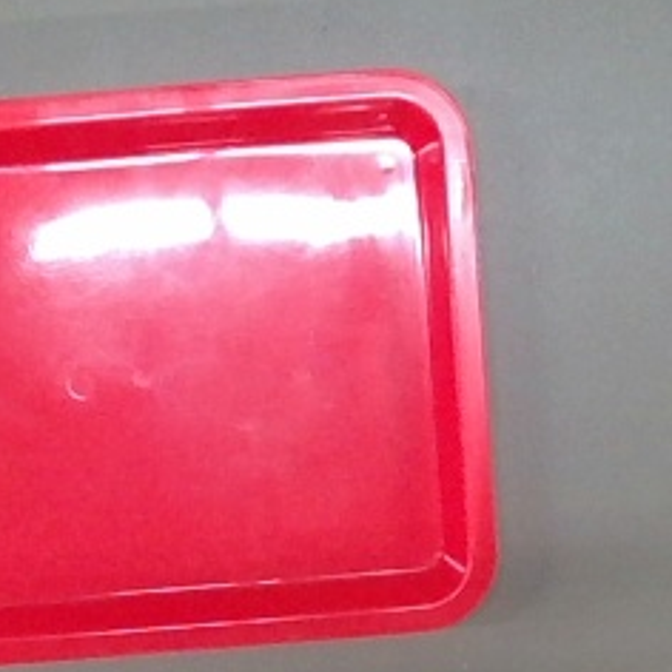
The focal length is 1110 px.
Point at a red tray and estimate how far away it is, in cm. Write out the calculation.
Position in the image: (132, 354)
Edges: (107, 95), (150, 648)
Span in the image = √((150 − 107)² + (648 − 95)²) = 555 px
Actual span ≈ 26.0 cm
Depth = focal length × actual span ÷ span in the image = 1110 × 26.0 ÷ 555 = 52.0 cm
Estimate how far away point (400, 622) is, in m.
0.54
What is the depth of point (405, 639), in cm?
56.8
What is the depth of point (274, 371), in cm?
54.8
